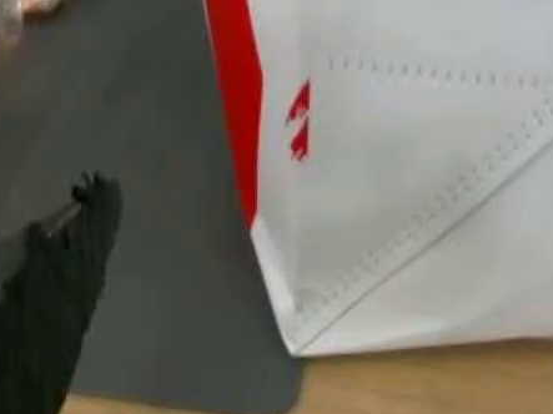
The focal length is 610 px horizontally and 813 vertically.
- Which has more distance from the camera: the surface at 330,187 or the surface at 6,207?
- The surface at 6,207.
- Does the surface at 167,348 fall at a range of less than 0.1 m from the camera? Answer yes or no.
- No.
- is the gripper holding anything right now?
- no, nothing that i can see
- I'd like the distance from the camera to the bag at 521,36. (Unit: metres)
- 0.198 m.
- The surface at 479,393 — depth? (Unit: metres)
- 0.250 m.
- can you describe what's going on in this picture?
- a white bag-like item with red markings and stitched-looking seams takes up the right side of the view. it sits partly over a dark grey mat on a light wooden surface. a black gripper finger pokes in at the lower left.
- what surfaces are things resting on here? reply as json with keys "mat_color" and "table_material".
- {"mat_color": "dark grey", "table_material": "light wood or wood-look"}
